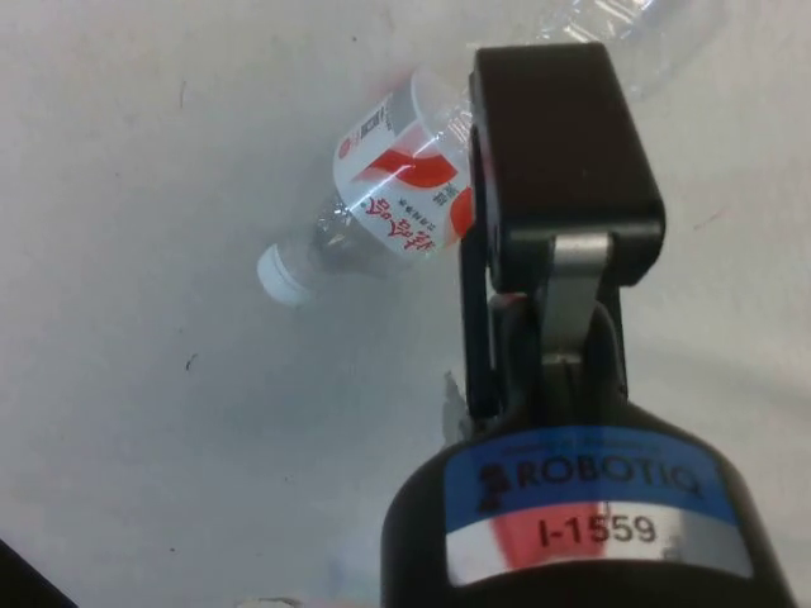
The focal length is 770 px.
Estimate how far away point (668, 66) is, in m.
0.282
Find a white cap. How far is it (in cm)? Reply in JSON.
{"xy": [280, 284], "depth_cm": 36.3}
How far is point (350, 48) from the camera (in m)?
0.333
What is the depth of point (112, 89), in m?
0.344
